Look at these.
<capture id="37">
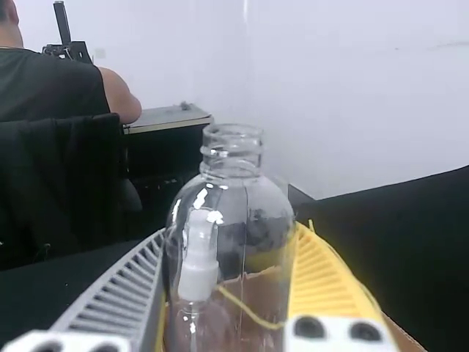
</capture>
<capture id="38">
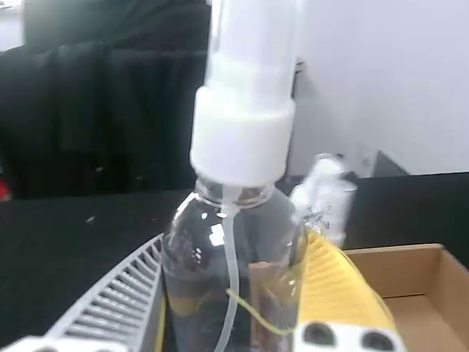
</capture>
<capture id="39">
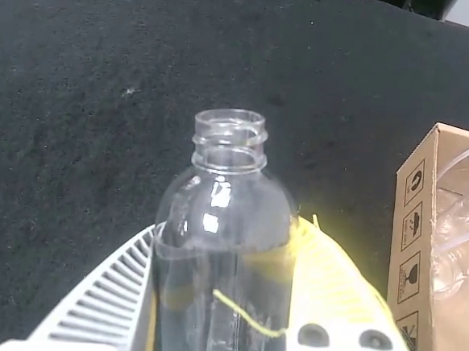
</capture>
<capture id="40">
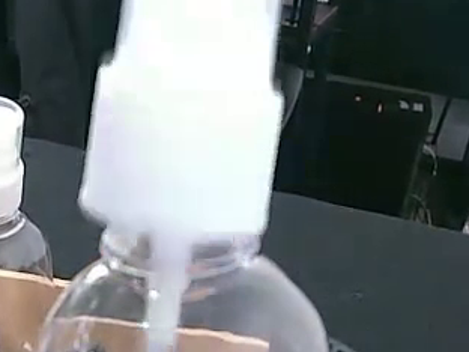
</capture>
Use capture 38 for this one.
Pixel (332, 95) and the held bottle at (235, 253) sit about 180.0 cm from each other.
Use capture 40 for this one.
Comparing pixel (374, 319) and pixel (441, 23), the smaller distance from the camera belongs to pixel (374, 319).
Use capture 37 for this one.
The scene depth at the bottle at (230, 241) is 10.0 cm.
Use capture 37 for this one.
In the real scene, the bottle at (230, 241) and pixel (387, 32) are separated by 97.1 cm, point to point.
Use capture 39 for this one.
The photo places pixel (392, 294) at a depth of 21.3 cm.
